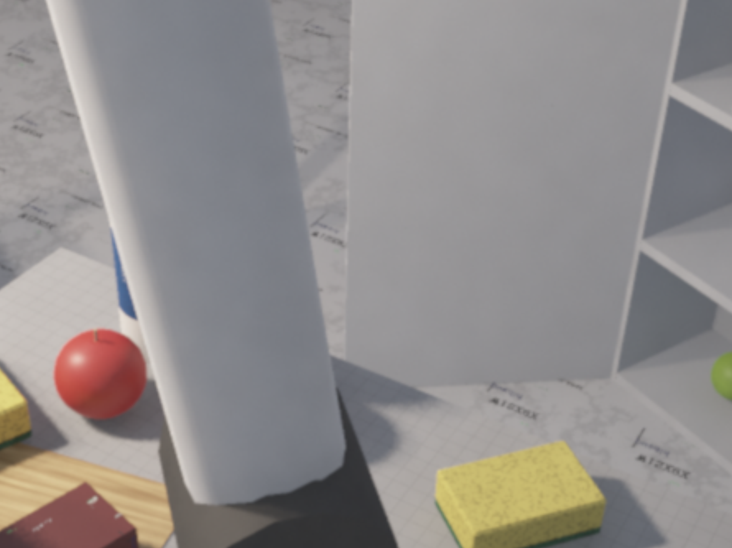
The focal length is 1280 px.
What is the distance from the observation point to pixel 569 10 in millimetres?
1666

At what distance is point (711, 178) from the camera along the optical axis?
190.9 centimetres

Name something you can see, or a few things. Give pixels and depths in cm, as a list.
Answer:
- sponge [518, 502]: 83.4 cm

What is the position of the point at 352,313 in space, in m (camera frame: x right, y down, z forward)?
(-0.020, 0.060, 1.920)

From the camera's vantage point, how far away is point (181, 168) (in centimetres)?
44.6

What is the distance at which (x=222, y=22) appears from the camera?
0.422 m

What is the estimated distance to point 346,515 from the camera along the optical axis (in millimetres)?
545

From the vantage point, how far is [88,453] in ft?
2.975

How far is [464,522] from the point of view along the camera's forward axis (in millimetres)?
822

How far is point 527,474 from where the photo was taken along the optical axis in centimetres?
85.6
